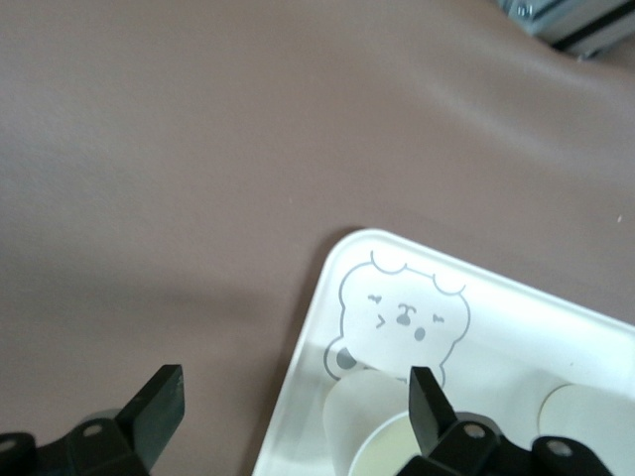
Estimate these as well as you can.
> At which pixel can you see the tray, and how far away, in centimeters?
(310, 331), 24.6 cm
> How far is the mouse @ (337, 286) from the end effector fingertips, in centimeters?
Mouse not visible.
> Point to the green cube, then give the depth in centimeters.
Not in frame.
